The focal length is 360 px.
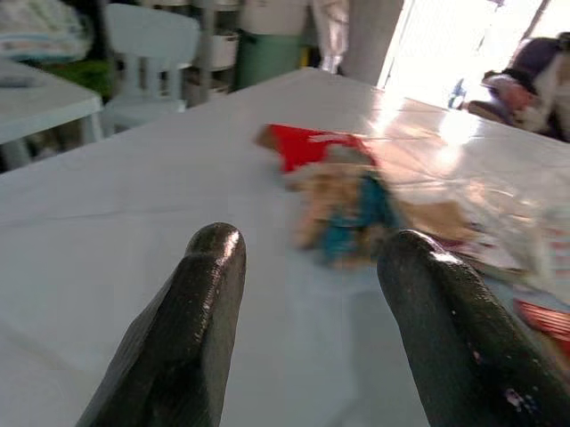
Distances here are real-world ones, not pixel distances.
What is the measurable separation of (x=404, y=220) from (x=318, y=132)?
14.5cm

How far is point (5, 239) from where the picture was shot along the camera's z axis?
208mm

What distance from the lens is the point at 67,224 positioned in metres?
0.230

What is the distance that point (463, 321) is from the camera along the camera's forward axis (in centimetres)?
6.5

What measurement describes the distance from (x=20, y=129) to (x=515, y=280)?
1.037 meters

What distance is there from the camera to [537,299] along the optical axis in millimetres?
256

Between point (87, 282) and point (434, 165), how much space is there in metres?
0.406

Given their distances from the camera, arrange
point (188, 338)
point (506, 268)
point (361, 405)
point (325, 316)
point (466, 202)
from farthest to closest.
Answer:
point (466, 202) → point (506, 268) → point (325, 316) → point (361, 405) → point (188, 338)

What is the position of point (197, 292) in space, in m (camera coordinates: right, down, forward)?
(-0.017, 0.015, 0.068)

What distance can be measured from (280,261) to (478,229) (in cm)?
18.7

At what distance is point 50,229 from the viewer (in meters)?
0.222

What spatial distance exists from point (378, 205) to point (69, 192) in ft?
0.707

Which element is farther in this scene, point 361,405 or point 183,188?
point 183,188

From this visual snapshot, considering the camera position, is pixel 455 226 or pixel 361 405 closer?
pixel 361 405

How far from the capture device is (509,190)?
1.388 ft

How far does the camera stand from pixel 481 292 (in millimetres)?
70

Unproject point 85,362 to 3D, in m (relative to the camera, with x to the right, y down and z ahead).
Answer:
(-0.090, 0.068, 0.160)

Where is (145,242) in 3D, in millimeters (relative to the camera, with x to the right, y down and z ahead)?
(-91, 20, 232)

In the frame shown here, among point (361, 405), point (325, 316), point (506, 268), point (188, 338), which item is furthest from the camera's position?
point (506, 268)

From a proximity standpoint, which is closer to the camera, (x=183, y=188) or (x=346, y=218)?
(x=346, y=218)

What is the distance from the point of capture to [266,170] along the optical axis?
0.345 m

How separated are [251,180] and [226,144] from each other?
2.88 inches

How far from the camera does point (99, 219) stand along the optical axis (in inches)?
9.47
